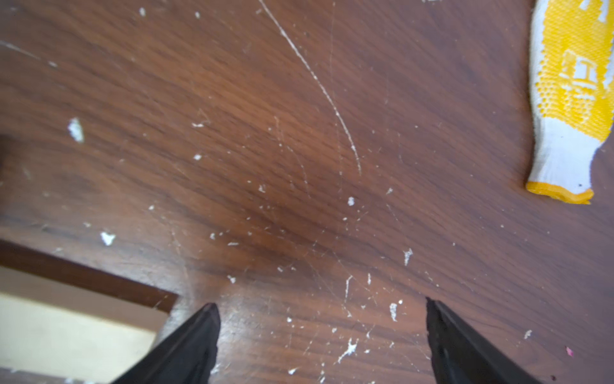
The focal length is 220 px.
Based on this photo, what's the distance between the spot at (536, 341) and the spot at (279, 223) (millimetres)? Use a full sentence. Going straight from the spot at (536, 341) to the spot at (279, 223) covers 271 millimetres.
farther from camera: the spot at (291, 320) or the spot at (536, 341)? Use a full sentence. Between the spot at (291, 320) and the spot at (536, 341), the one lying at greater depth is the spot at (536, 341).
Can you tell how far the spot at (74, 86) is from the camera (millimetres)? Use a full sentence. The spot at (74, 86) has a depth from the camera of 85 millimetres.
